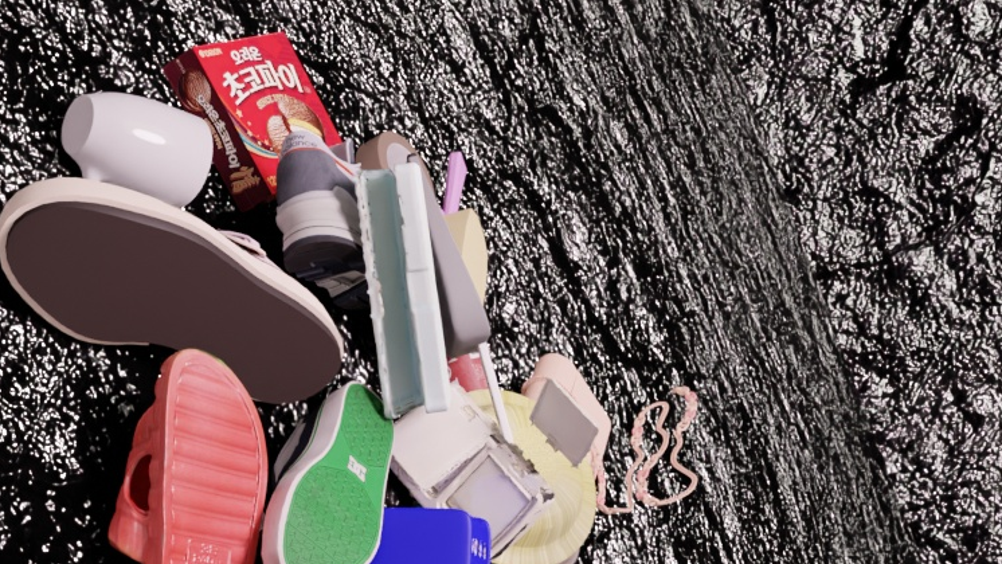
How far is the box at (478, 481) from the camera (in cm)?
104.3
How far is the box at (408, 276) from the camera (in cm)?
98.9
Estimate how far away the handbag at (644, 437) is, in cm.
130.6
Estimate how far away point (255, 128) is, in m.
1.071
